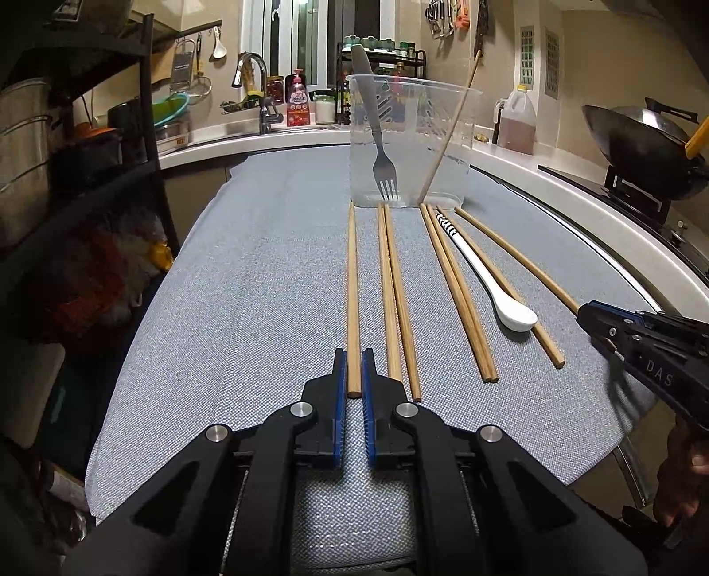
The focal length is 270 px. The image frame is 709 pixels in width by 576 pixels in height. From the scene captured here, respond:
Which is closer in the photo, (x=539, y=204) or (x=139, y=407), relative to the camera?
(x=139, y=407)

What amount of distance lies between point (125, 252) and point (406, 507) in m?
0.89

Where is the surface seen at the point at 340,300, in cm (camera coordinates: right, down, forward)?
(-0.9, 0.8, 17.1)

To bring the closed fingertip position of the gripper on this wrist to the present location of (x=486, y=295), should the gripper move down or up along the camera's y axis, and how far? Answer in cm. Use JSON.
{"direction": "up", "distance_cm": 2.9}

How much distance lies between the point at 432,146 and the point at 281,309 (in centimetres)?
24.4

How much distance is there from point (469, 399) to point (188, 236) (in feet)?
1.02

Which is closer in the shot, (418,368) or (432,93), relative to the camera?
(418,368)

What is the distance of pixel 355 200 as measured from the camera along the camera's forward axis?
0.30 metres

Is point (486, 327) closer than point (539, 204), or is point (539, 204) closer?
point (486, 327)

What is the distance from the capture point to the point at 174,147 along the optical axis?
0.88m

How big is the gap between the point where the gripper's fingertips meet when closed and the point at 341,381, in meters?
0.03

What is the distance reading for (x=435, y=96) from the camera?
9.00 inches

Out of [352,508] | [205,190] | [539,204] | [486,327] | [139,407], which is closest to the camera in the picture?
[352,508]

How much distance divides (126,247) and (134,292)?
0.14m

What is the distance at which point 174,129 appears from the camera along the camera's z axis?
843mm

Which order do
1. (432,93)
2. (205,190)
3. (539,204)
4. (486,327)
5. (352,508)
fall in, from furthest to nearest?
(205,190)
(539,204)
(432,93)
(486,327)
(352,508)

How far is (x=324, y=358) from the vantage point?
13.4cm

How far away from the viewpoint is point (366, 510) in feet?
0.24

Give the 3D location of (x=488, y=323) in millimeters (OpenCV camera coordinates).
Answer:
(83, 22, 154)

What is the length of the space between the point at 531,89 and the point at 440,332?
42.38 inches

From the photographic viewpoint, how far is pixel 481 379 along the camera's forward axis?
0.12m

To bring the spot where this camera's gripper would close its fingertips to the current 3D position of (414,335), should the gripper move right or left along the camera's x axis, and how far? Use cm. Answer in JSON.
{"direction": "right", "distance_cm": 3.4}

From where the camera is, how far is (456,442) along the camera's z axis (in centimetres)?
6.6

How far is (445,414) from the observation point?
0.353 ft

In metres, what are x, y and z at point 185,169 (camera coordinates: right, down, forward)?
(-0.506, -0.355, 0.643)

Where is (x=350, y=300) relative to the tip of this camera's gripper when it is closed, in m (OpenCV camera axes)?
(-0.002, -0.027, 0.039)

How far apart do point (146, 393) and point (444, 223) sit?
0.29 m
